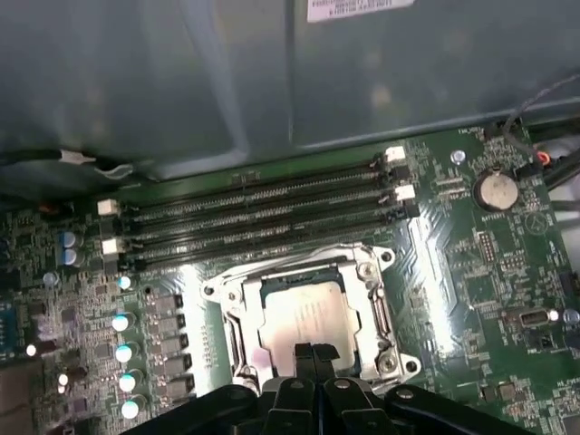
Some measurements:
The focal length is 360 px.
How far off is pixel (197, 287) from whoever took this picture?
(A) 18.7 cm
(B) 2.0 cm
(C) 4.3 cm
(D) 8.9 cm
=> A
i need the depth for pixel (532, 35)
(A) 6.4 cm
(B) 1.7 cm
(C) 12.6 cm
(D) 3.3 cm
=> C
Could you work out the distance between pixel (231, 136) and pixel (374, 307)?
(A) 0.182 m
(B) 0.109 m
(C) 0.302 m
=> B
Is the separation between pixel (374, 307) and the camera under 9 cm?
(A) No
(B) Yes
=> A
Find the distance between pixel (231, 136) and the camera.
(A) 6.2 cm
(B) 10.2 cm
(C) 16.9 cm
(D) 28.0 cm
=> C
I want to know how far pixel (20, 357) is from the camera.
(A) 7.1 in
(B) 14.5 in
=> A
